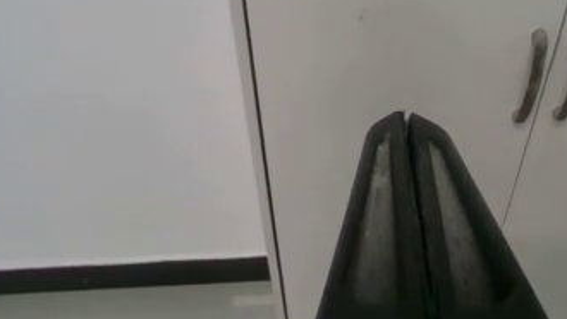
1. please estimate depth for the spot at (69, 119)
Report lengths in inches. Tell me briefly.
About 29.5 inches.
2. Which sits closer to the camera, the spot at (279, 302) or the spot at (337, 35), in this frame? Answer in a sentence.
The spot at (337, 35) is closer.
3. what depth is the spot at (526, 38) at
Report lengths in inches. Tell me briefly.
Roughly 14.7 inches.
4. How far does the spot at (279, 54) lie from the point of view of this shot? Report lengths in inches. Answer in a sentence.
It's roughly 14.7 inches from the lens.
